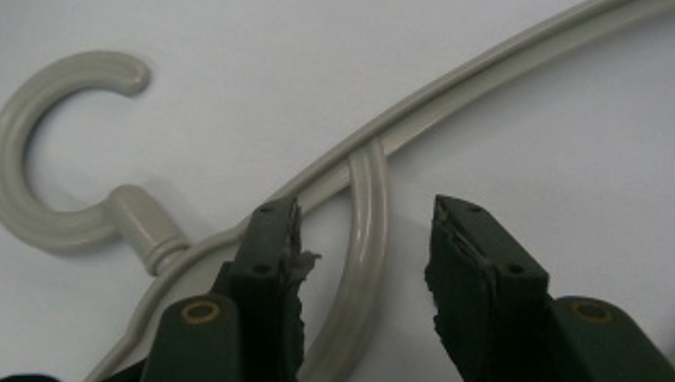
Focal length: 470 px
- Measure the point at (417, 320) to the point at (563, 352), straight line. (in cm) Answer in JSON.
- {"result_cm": 5.9}
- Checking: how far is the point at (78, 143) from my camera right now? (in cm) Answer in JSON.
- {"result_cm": 14.6}
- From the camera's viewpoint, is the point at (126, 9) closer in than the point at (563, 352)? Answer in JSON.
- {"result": false}
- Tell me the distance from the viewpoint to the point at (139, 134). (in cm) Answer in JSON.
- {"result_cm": 14.4}
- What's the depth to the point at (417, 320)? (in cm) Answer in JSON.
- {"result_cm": 11.9}
